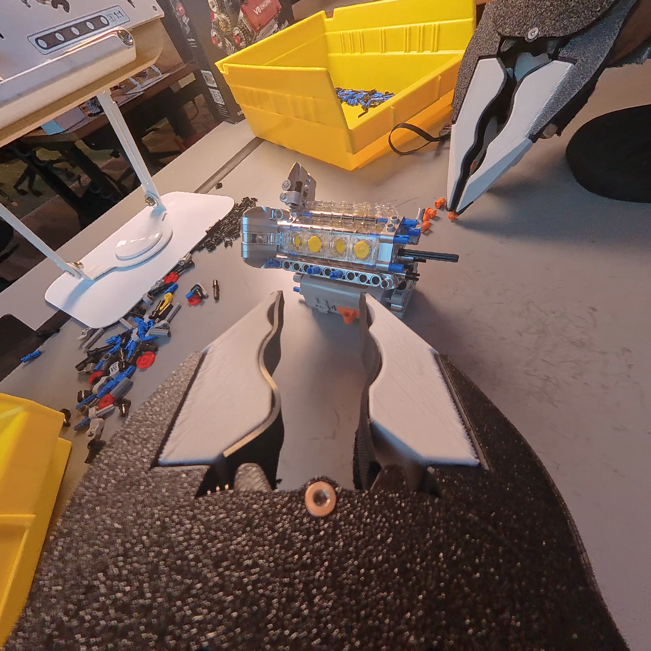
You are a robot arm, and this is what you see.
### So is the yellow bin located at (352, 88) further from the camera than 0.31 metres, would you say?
yes

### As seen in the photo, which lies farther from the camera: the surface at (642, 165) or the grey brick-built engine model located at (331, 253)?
the surface at (642, 165)

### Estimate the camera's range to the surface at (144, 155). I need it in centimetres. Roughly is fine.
approx. 187 centimetres

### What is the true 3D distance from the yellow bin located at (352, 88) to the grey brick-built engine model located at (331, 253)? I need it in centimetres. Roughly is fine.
approx. 49 centimetres

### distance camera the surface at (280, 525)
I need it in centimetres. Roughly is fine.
approx. 5 centimetres

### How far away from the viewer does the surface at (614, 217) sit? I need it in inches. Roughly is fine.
approx. 8 inches

